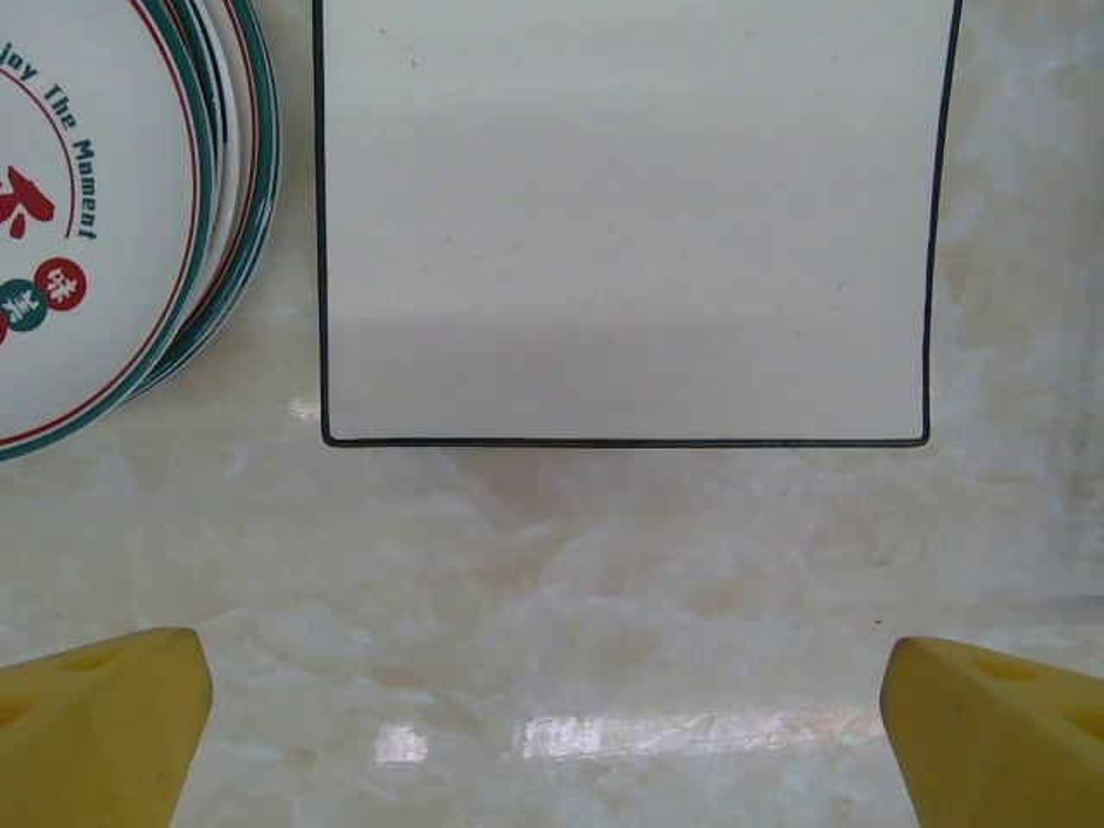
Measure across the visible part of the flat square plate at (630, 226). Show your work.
Real span ≈ 22.8 cm
Edge pixels: (318, 224), (935, 224)
Span in pixels = 935 - 318 = 617 px
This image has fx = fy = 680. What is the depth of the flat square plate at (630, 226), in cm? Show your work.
Depth = focal length × real span / span in pixels = 680 × 22.8 / 617 = 25.1 cm
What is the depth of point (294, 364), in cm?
25.4
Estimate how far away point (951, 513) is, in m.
0.271
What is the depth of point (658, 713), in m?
0.280
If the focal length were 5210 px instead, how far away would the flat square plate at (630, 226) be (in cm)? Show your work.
Depth = focal length × real span / span in pixels = 5210 × 22.8 / 617 = 192.5 cm
